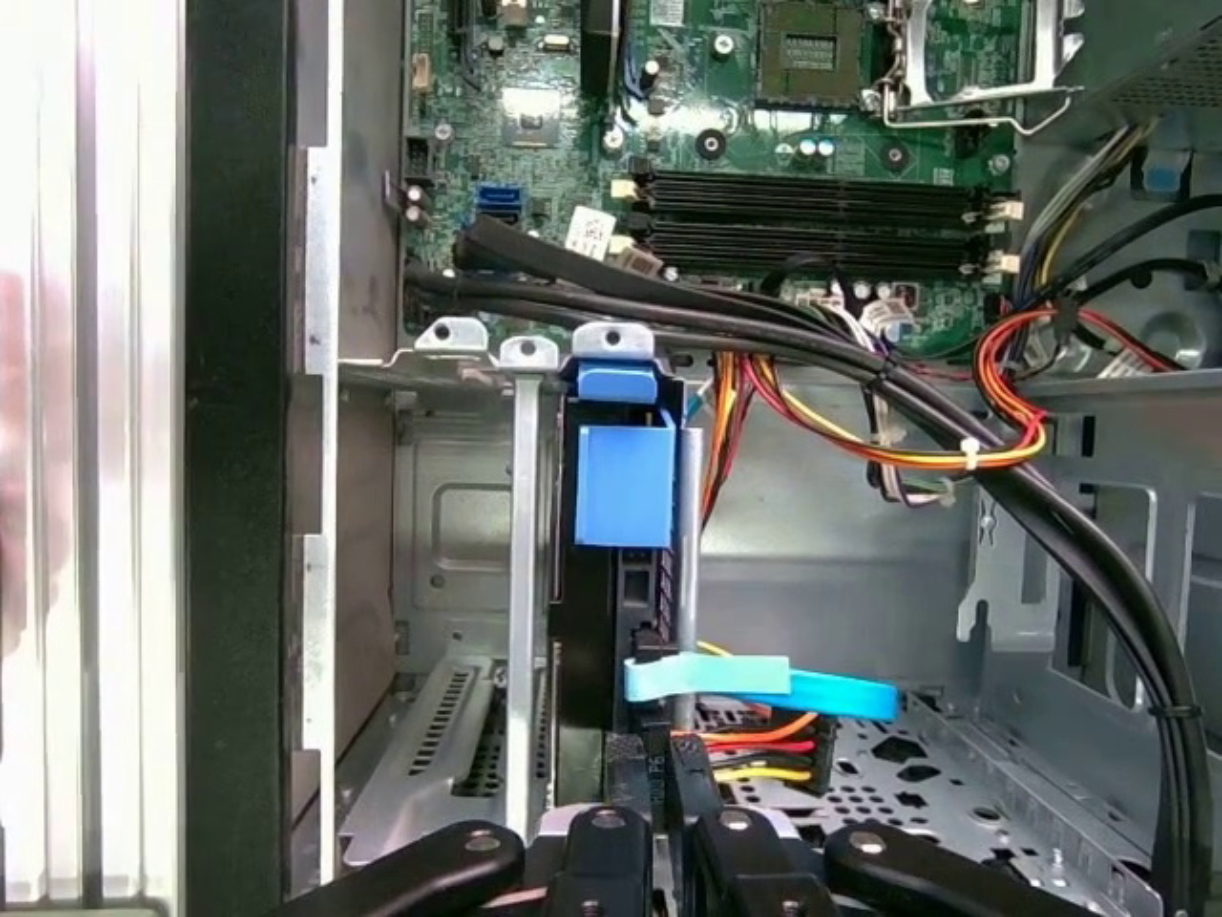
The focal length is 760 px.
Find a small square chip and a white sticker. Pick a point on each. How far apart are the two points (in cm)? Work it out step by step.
Small square chip: pixel (808, 37), depth ≈ 29.8 cm
White sticker: pixel (592, 228), depth ≈ 23.8 cm
Offset across the image ≈ 12.8 cm
Depth offset = 29.8 − 23.8 = 6.0 cm
Total distance = √(offset across the image² + depth offset²) = √(12.8² + 6.0²) = 14.1 cm
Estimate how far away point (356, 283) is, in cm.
23.7
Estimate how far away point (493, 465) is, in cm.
31.7
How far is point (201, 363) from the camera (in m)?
0.14
